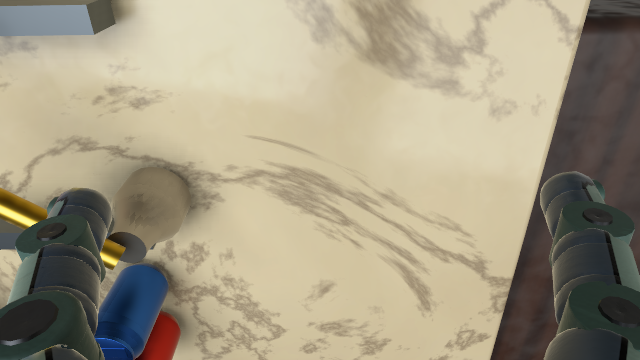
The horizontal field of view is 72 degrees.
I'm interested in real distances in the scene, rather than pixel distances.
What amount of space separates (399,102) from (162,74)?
8.63 inches

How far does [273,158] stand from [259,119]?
0.144 feet

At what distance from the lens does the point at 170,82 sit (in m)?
0.409

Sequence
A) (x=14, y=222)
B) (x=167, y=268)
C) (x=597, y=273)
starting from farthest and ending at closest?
1. (x=167, y=268)
2. (x=14, y=222)
3. (x=597, y=273)

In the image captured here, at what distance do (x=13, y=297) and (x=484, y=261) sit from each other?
0.511 metres

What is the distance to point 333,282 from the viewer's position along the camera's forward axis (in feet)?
1.751

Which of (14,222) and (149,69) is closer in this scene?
(14,222)

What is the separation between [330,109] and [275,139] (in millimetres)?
62

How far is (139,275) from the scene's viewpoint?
49.7cm

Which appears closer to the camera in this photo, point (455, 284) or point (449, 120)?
point (449, 120)

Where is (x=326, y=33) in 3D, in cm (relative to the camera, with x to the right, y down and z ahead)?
(0.6, -12.6, 38.3)

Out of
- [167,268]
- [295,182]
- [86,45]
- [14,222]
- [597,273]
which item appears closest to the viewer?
[597,273]

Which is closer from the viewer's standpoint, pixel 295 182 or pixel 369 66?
pixel 369 66

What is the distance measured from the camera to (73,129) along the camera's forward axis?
0.436 meters

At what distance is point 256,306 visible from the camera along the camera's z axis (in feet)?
1.830

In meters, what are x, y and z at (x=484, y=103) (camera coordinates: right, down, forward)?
(0.153, -0.071, 0.413)

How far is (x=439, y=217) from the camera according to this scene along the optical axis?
1.578 ft

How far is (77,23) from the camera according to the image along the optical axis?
0.340 meters

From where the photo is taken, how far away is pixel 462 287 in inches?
21.01

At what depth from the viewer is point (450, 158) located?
44.3 cm

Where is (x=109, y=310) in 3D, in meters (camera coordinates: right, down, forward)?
(-0.214, 0.133, 0.452)

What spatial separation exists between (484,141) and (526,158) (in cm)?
4.9

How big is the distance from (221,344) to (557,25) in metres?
0.533
